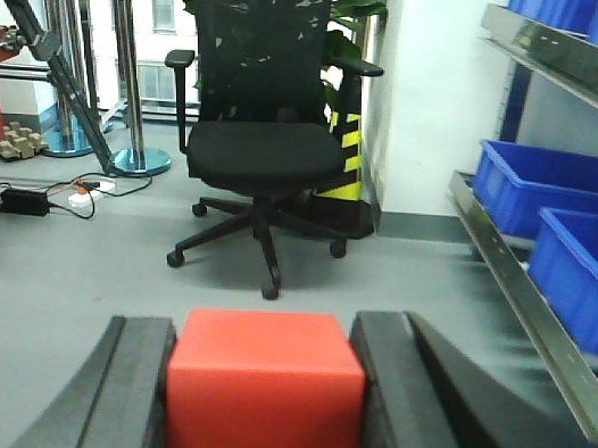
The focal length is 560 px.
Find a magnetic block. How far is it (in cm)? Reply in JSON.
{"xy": [265, 387], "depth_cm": 8.9}
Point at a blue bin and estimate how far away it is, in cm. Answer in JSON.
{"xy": [576, 256], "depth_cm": 114.3}
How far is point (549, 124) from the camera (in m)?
1.908
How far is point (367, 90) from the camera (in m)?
2.409
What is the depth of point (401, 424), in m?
0.078
